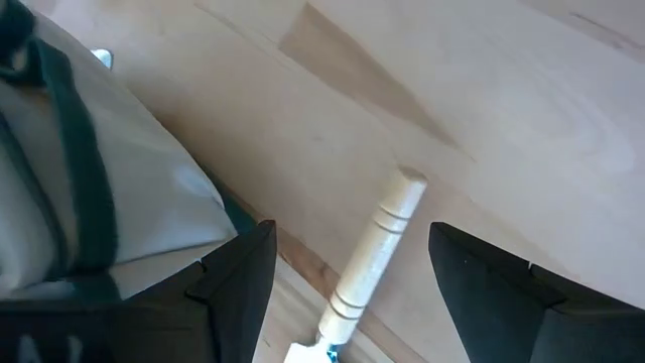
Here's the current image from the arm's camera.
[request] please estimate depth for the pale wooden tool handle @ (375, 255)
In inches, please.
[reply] ~6.0 in
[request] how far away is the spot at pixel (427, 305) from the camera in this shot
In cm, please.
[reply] ~16.6 cm
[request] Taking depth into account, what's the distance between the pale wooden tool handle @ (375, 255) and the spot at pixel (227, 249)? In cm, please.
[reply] ~8.7 cm
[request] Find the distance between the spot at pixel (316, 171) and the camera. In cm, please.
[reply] ~18.8 cm
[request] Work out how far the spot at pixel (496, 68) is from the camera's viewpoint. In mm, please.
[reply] ~160 mm
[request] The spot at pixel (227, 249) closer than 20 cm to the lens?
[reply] Yes
